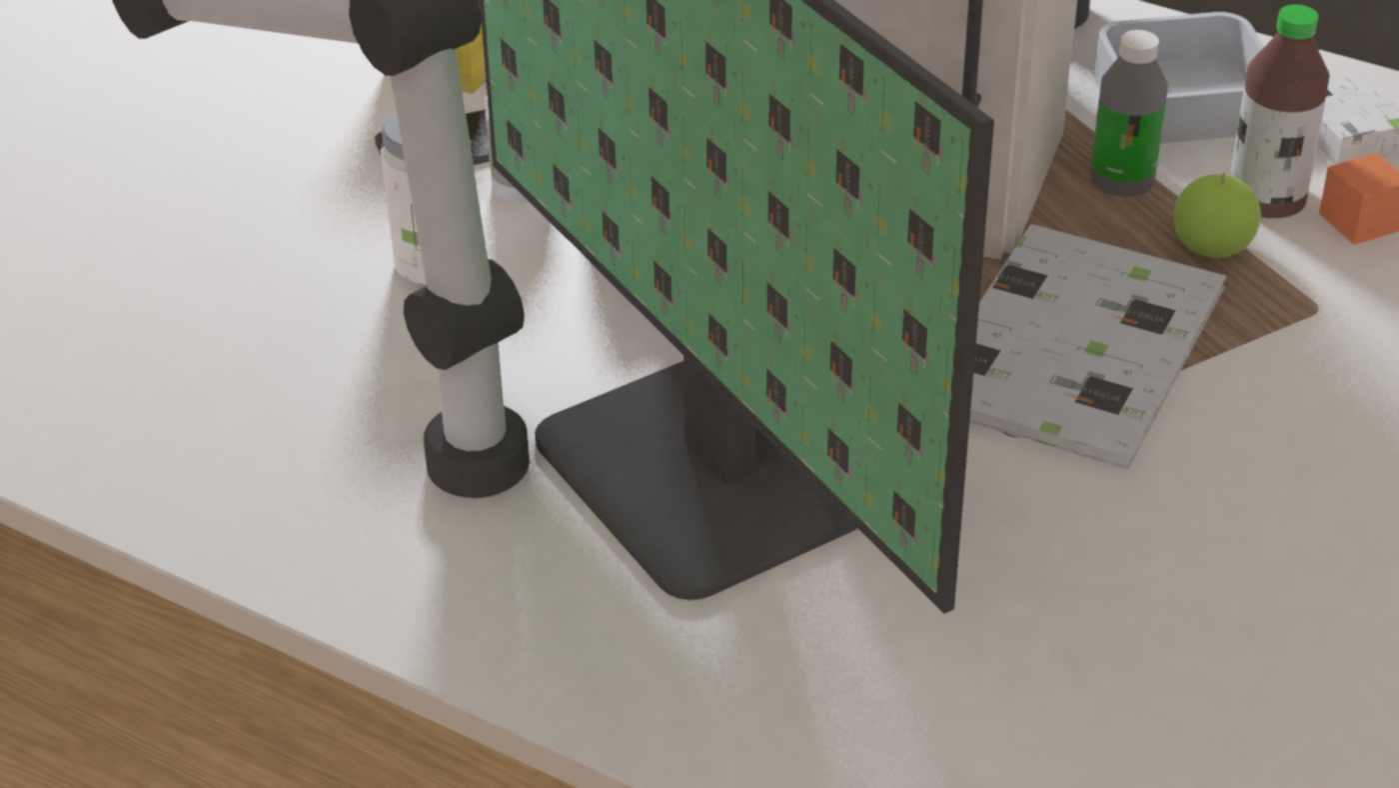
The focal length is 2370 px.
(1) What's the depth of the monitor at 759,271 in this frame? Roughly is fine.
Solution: Approx. 1.5 m.
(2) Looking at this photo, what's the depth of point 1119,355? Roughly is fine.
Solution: Approx. 1.8 m.
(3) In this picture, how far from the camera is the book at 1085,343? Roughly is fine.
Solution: Approx. 1.8 m.
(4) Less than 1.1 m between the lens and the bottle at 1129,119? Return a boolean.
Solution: False
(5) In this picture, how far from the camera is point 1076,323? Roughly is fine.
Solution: Approx. 1.8 m.
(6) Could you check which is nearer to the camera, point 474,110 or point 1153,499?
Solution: Point 1153,499.
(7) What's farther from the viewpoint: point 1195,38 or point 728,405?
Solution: Point 1195,38.
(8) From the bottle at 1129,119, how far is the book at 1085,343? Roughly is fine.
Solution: Approx. 0.2 m.
